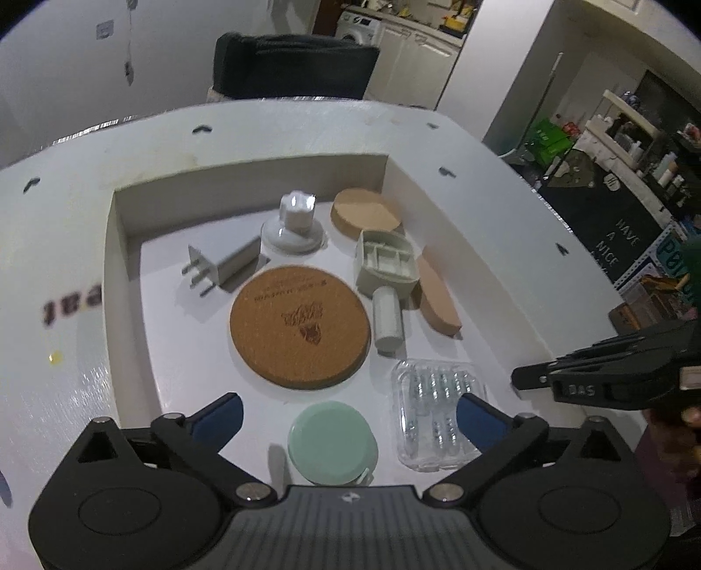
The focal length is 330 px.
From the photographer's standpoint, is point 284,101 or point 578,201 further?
point 578,201

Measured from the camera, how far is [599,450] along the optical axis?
0.232 ft

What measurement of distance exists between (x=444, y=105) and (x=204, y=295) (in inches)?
78.62

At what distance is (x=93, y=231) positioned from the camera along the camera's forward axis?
23.0 cm

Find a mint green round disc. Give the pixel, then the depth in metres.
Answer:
(331, 443), 0.176 metres

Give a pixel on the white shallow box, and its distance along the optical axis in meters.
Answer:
(111, 267), 0.174 meters

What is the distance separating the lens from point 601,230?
3.721 feet

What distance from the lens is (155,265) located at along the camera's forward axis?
22.6 centimetres

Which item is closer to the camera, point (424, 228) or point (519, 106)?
point (424, 228)

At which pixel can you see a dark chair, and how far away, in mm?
[294,66], 522 mm

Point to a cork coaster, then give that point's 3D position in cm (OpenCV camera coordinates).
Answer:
(298, 327), at (-3.5, 0.5, 21.9)

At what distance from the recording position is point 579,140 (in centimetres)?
108.9

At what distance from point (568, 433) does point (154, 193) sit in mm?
301

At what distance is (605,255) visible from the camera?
3.760ft

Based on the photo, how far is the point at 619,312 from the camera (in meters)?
0.355

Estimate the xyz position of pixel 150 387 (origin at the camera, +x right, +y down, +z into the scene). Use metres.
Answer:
(-0.126, 0.043, 0.176)

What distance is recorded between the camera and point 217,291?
229 millimetres

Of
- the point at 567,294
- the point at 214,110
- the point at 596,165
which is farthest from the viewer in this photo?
the point at 596,165

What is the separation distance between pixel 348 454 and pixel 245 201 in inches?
9.07

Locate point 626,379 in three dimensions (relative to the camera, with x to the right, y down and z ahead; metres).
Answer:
(0.138, 0.030, 0.118)

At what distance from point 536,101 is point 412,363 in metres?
1.915
